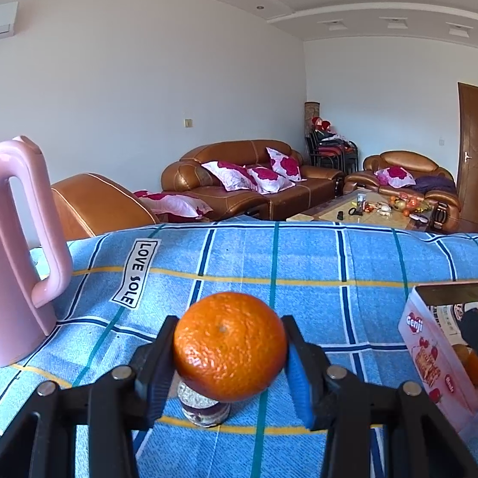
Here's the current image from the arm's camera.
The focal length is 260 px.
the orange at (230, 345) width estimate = 1.7 inches
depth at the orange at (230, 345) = 3.5 inches
